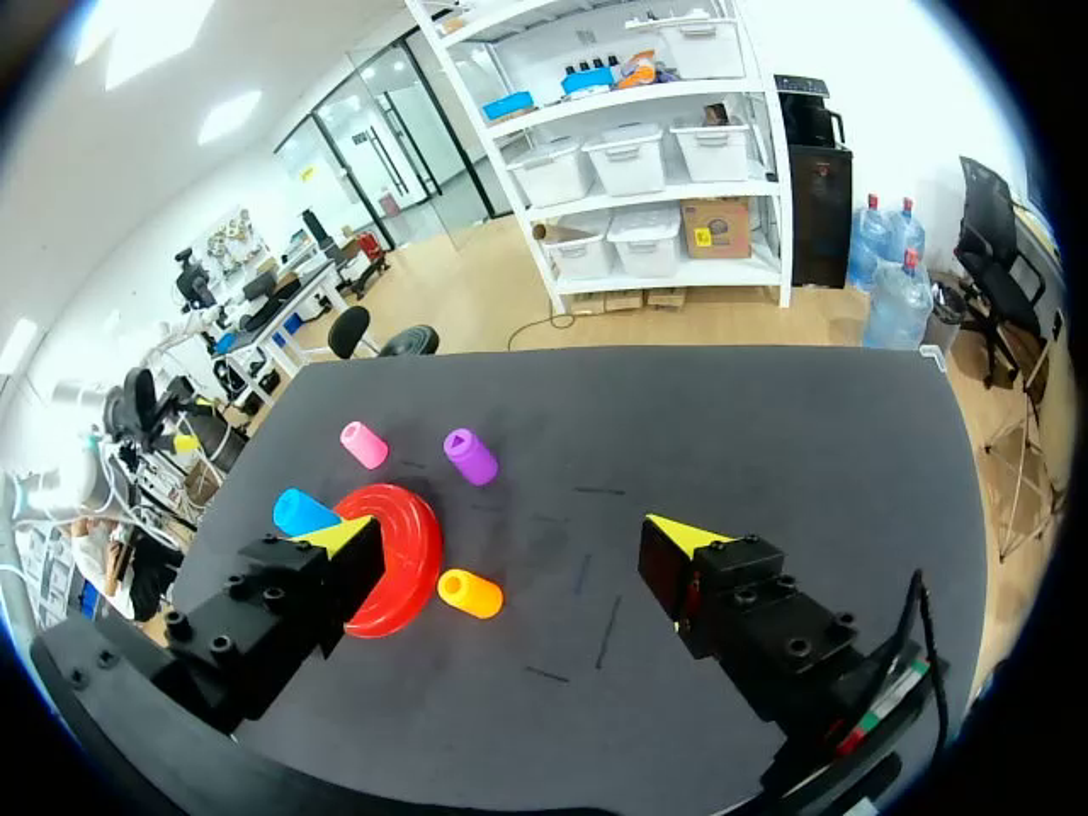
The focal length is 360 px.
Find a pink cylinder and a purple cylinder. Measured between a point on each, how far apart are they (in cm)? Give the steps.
Pink cylinder: pixel (361, 441), depth ≈ 40.4 cm
Purple cylinder: pixel (466, 451), depth ≈ 32.0 cm
Difference across the image ≈ 14.5 cm
Depth difference = 40.4 - 32.0 = 8.4 cm
Total distance = sqrt(difference across the image^2 + depth difference^2) = sqrt(14.5^2 + 8.4^2) = 16.8 cm
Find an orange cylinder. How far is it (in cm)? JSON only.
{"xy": [470, 594], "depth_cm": 23.0}
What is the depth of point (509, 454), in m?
0.36
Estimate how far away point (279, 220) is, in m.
3.20
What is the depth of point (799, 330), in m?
1.15
